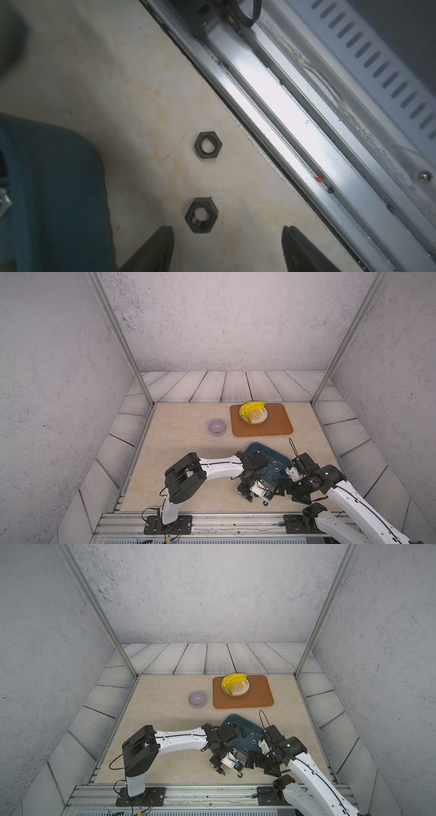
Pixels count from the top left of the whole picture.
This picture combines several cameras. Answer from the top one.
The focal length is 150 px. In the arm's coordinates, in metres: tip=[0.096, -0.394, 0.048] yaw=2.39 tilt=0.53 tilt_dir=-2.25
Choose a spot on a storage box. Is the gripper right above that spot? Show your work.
Storage box: pixel (47, 176)
Going straight down, the gripper lands at: (225, 208)
Gap right in the picture ≈ -0.096 m
Gap up in the picture ≈ 0.034 m
Picture right, in the arm's axes = (cos(yaw), sin(yaw)) = (cos(2.39), sin(2.39)) = (-0.731, 0.683)
Picture up, in the arm's axes = (-sin(yaw), cos(yaw)) = (-0.683, -0.731)
Move = gap right · picture right + gap up · picture up = -0.096 · (-0.731, 0.683) + 0.034 · (-0.683, -0.731) = (0.047, -0.090) m
New position = tip + move = (0.096, -0.394) + (0.047, -0.090) = (0.143, -0.484) m
Length of the move = √(0.047² + (-0.090)²) = 0.102 m
Lined up (within 0.02 m)? 0.102 ≥ 0.02, so no
